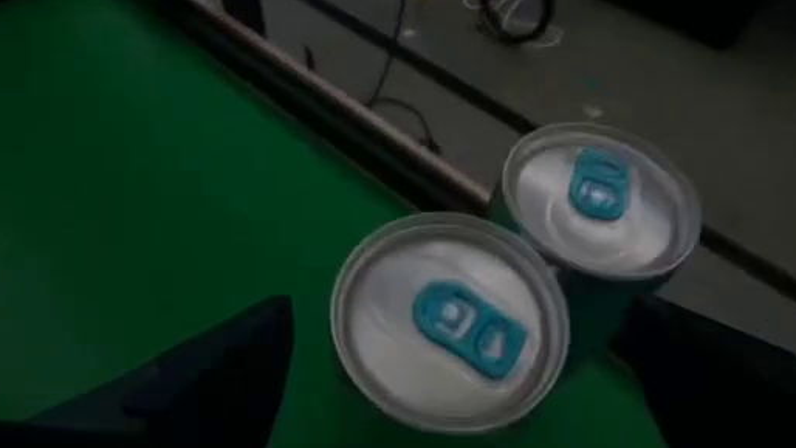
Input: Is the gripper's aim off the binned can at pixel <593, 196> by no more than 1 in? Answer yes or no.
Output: No.
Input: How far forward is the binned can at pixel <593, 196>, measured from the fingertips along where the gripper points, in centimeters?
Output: 3.1
